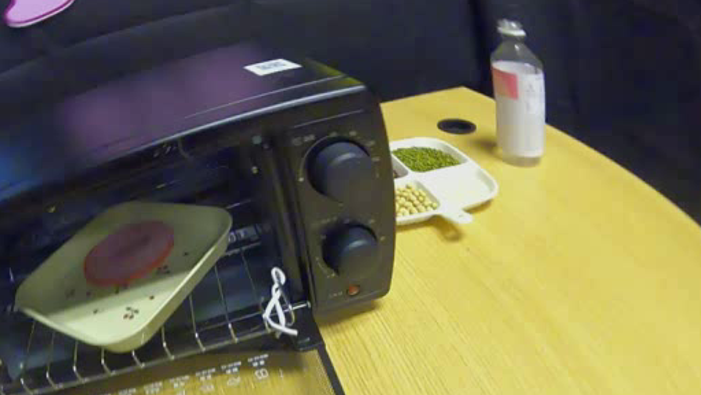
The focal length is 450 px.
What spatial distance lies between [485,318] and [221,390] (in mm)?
210

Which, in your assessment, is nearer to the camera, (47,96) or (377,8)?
(47,96)

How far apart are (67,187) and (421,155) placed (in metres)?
0.415

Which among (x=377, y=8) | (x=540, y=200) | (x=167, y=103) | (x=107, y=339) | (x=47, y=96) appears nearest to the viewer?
(x=107, y=339)

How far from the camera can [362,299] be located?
1.070 ft

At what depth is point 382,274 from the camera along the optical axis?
32.2 centimetres

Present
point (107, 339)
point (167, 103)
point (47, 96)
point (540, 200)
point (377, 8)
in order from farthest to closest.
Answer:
1. point (377, 8)
2. point (47, 96)
3. point (540, 200)
4. point (167, 103)
5. point (107, 339)

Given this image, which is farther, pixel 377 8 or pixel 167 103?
pixel 377 8

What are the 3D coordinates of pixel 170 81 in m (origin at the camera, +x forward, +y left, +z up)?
(0.309, 0.123, 0.104)

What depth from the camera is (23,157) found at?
9.19 inches

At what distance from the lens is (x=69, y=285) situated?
10.26 inches

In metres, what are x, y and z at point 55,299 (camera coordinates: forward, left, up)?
(0.247, 0.197, -0.074)

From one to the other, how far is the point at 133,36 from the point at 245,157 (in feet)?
1.730

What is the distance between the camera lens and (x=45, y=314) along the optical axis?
9.18 inches

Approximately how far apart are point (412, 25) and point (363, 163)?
0.734 m

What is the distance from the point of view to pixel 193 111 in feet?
0.777

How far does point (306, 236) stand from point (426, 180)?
0.239m

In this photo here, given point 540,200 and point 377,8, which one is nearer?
point 540,200

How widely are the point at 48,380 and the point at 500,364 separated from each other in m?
0.323

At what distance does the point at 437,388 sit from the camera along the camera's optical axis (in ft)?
0.905

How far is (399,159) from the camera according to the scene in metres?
0.533

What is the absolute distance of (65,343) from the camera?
10.15 inches

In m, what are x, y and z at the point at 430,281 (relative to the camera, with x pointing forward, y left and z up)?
(0.370, -0.069, -0.075)
